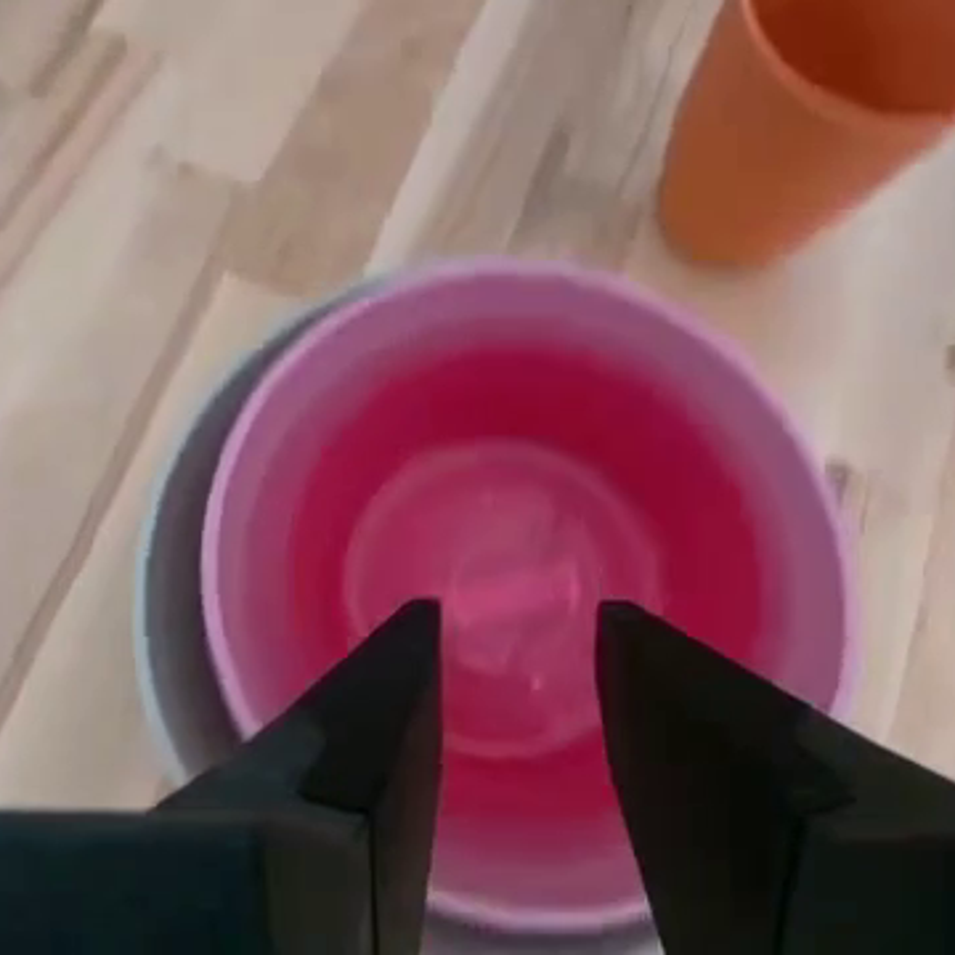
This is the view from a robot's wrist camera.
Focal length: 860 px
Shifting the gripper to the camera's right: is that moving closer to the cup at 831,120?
yes
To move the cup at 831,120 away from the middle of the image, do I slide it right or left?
right
